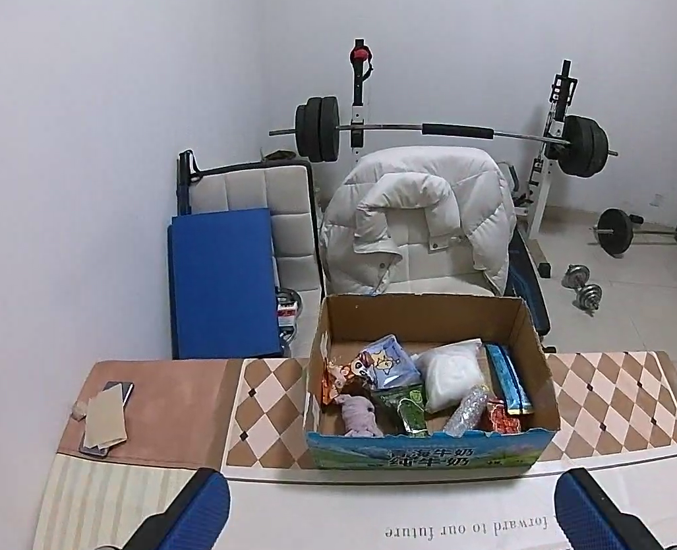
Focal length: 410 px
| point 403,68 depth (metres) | 1.91 |
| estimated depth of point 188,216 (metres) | 1.12 |
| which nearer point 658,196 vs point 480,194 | point 480,194 |
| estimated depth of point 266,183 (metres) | 1.18 |
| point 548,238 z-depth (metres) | 2.24 |
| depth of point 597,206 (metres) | 2.30 |
